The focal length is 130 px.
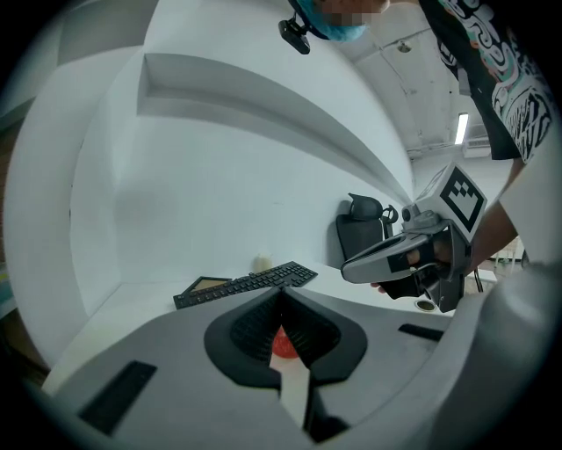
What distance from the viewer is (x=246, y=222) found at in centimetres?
50.4

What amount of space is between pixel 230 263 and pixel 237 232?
120 mm

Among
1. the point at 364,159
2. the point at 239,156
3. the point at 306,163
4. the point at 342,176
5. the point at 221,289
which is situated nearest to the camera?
the point at 221,289

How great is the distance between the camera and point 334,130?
2.145 feet

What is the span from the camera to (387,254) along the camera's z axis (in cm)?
10.8

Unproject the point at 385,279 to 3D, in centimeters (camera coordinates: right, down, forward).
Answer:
(10.8, 5.9, 11.0)

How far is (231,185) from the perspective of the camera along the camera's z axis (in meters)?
0.47

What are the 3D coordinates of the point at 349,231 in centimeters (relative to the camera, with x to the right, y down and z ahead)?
(43.9, 5.7, 79.4)

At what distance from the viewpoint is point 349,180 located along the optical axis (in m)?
0.90

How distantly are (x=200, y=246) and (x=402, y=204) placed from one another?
3.12m

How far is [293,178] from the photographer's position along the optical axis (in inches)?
24.56

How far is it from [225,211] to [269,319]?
0.44 m

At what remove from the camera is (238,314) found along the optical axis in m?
0.06

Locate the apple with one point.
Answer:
(284,344)

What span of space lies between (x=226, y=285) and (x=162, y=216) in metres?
0.31

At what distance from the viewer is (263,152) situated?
53.8 centimetres

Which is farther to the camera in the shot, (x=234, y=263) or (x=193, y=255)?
(x=234, y=263)

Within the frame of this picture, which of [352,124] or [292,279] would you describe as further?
[352,124]
